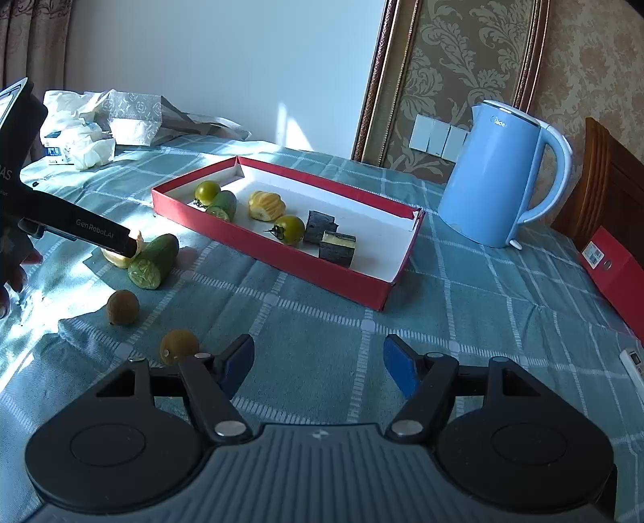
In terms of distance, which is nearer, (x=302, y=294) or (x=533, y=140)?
(x=302, y=294)

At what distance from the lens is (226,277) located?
11.24 inches

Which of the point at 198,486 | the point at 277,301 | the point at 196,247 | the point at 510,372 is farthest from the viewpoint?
the point at 196,247

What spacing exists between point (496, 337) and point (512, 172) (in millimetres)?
274

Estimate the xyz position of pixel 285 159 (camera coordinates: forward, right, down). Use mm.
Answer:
(594, -71, -226)

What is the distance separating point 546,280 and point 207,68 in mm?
998

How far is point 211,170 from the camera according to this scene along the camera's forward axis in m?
0.431

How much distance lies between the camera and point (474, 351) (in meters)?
0.260

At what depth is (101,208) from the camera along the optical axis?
342mm

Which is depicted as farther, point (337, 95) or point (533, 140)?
point (337, 95)

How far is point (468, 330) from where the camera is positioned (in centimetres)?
28.2

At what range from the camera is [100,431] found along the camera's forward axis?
0.045 meters

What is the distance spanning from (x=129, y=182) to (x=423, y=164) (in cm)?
65.8

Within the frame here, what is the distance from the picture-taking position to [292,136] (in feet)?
2.668

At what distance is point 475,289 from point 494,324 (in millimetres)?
60

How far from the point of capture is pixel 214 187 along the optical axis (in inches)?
14.61

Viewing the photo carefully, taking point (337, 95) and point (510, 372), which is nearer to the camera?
point (510, 372)

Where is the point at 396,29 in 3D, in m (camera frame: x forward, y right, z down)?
(0.516, 0.177, -0.551)

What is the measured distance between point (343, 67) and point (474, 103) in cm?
34.5

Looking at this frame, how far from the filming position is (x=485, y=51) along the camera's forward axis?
50.3 centimetres

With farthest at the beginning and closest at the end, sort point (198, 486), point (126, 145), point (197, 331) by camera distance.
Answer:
point (126, 145) > point (197, 331) > point (198, 486)

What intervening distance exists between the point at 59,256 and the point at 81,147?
315 millimetres

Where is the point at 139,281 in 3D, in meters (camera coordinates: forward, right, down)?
(0.245, -0.167, 0.013)
